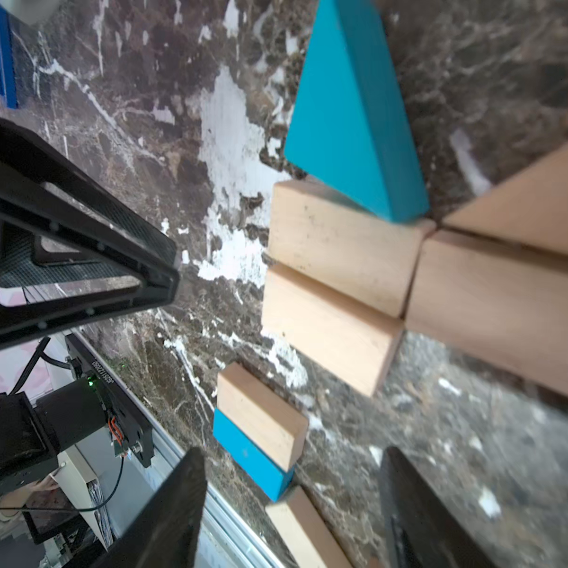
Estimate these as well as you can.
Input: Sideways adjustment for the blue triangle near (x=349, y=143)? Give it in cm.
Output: Right 1.5cm.
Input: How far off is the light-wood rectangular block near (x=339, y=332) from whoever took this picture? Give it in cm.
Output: Approximately 12.3cm.
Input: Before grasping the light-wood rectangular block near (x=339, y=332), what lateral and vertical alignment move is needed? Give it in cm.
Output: Right 1.8cm; up 1.7cm.
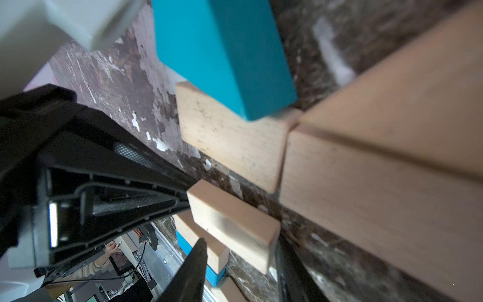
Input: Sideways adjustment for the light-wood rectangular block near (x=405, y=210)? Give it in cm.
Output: Right 4.0cm.
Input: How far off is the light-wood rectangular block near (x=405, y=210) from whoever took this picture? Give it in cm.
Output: Approximately 4.1cm.
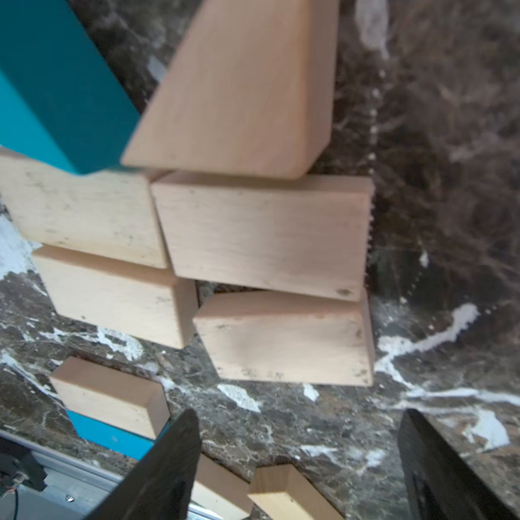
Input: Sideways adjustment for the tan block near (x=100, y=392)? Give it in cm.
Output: Left 10.3cm.
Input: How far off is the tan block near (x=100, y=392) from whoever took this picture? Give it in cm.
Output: Approximately 15.0cm.
